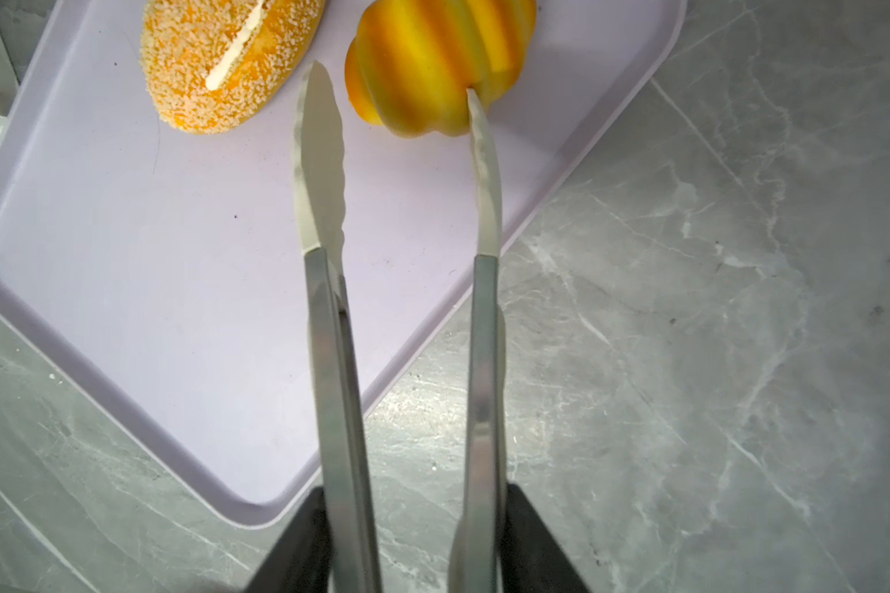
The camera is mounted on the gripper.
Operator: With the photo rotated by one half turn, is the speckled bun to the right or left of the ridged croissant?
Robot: Right
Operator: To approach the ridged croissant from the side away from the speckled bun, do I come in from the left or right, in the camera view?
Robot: Right
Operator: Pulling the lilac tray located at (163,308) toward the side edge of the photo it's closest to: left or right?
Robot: Left
